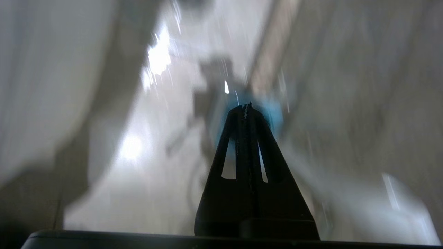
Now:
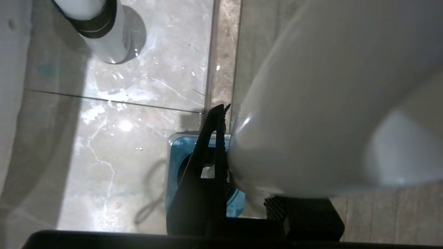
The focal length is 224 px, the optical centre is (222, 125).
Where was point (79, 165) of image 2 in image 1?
[145, 100]
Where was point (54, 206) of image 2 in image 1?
[123, 126]
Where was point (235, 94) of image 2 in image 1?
[280, 69]
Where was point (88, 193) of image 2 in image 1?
[148, 123]
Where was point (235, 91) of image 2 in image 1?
[280, 66]
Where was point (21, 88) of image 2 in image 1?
[112, 29]
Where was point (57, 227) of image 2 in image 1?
[123, 141]
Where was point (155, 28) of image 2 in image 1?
out of view
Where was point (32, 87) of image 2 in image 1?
[120, 29]
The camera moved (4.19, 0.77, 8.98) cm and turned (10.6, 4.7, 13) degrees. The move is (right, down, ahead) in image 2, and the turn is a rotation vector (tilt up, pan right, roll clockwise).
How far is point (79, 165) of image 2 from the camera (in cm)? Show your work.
Match in image 1: (145, 100)
Lens distortion: small
Corrected for the turn = (145, 100) rotated by (-10.6, -4.7, -13) degrees = (125, 162)
Shift in x = 125 − 79 = 46 px
Pixels from centre = 125 − 222 = -97 px
Depth = (focal length × move right − pixels from centre × move ahead) / shift = (224 × 4.19 − (-97) × 8.98) / 46 = (938.56 − (-871.06)) / 46 = 1809.62 / 46 = 39.3 cm
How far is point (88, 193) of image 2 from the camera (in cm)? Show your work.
Match in image 1: (148, 123)
Lens distortion: small
Corrected for the turn = (148, 123) rotated by (-10.6, -4.7, -13) degrees = (132, 185)
Shift in x = 132 − 88 = 44 px
Pixels from centre = 132 − 222 = -90 px
Depth = (focal length × move right − pixels from centre × move ahead) / shift = (224 × 4.19 − (-90) × 8.98) / 44 = (938.56 − (-808.2)) / 44 = 1746.76 / 44 = 39.7 cm
